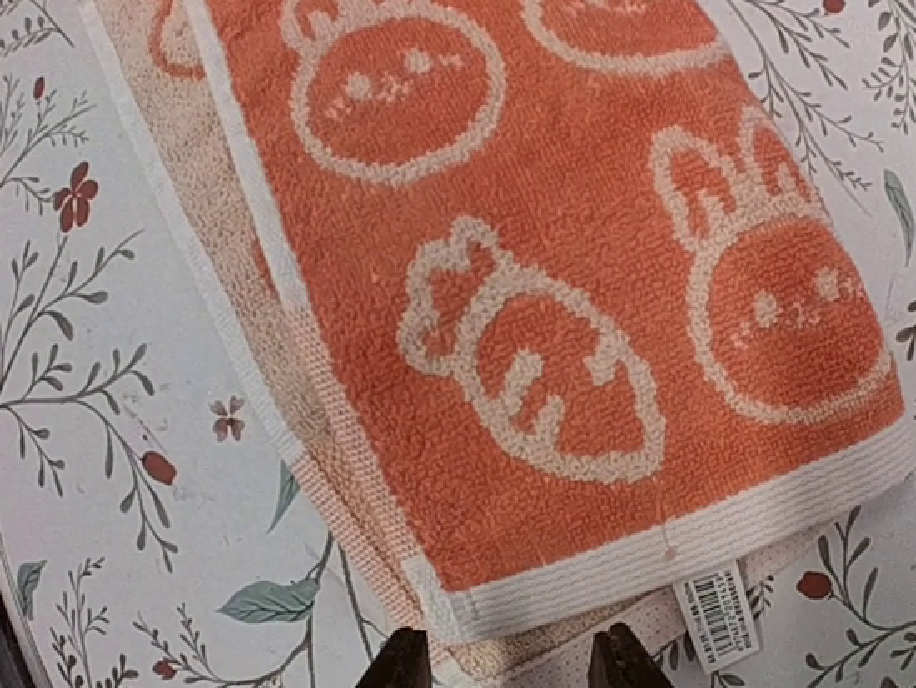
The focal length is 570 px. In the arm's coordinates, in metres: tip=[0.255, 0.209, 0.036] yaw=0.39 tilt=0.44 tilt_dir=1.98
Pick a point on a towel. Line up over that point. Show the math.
Towel: at (508, 678)
Going straight down, the gripper lands at: (510, 602)
Gap right in the image ≈ -0.002 m
Gap up in the image ≈ -0.022 m
Image right, in the arm's axes = (cos(yaw), sin(yaw)) = (cos(0.39), sin(0.39)) = (0.925, 0.380)
Image up, in the arm's axes = (-sin(yaw), cos(yaw)) = (-0.380, 0.925)
Move = gap right * image right + gap up * image up = -0.002 * (0.925, 0.380) + (-0.022) * (-0.380, 0.925) = (0.007, -0.021) m
New position = tip + move = (0.255, 0.209) + (0.007, -0.021) = (0.262, 0.188) m
Distance to move = sqrt(0.007^2 + (-0.021)^2) = 0.022 m
Lined up before the move (within 0.02 m)? 0.022 >= 0.02, so no
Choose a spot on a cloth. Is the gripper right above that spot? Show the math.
Cloth: at (278, 355)
Going straight down, the gripper lands at: (510, 602)
Gap right in the image ≈ -0.051 m
Gap up in the image ≈ 0.055 m
Image right, in the arm's axes = (cos(yaw), sin(yaw)) = (cos(0.39), sin(0.39)) = (0.925, 0.380)
Image up, in the arm's axes = (-sin(yaw), cos(yaw)) = (-0.380, 0.925)
Move = gap right * image right + gap up * image up = -0.051 * (0.925, 0.380) + 0.055 * (-0.380, 0.925) = (-0.068, 0.031) m
New position = tip + move = (0.255, 0.209) + (-0.068, 0.031) = (0.187, 0.240) m
Distance to move = sqrt((-0.068)^2 + 0.031^2) = 0.075 m
Lined up (within 0.02 m)? 0.075 >= 0.02, so no
